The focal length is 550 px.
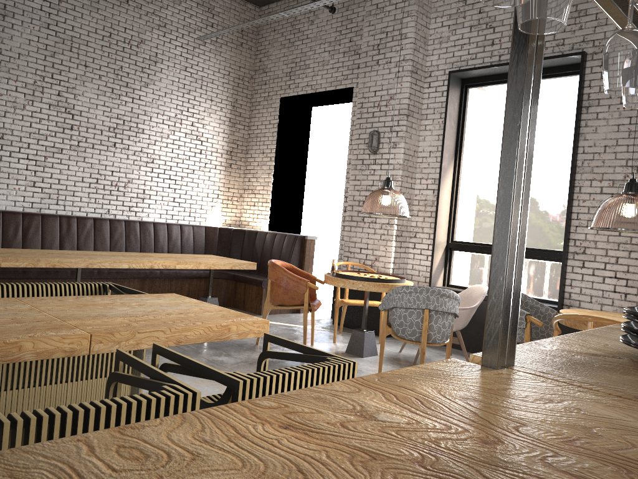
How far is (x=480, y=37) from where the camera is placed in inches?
260

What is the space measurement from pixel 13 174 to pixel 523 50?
23.9 feet

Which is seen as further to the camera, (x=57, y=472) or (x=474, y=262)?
(x=474, y=262)

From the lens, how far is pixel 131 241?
7654 millimetres

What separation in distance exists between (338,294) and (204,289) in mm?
2583

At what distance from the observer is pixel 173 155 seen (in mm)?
8619

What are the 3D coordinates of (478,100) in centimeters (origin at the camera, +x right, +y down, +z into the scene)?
(200, -159, 690)

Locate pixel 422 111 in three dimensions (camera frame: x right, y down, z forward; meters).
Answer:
(1.33, -1.50, 7.12)

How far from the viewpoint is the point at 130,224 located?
7.70 meters

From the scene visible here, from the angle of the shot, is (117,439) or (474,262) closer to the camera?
(117,439)

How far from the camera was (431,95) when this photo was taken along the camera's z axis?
7.04 metres

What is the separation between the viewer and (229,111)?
9317 millimetres

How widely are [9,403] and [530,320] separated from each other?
372 centimetres

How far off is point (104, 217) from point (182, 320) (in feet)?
17.4

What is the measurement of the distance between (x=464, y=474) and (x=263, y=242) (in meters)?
7.87

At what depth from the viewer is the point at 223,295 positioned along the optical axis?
814cm

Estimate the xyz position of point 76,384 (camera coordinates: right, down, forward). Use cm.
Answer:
(-154, 99, 351)

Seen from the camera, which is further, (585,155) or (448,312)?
(585,155)

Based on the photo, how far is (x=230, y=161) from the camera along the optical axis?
30.8ft

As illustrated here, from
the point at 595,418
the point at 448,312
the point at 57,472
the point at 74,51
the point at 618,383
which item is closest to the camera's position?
the point at 57,472

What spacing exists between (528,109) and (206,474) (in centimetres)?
96

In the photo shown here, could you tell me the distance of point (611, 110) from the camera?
554cm

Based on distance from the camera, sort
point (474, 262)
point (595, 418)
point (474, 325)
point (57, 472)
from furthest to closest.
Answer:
point (474, 262) → point (474, 325) → point (595, 418) → point (57, 472)
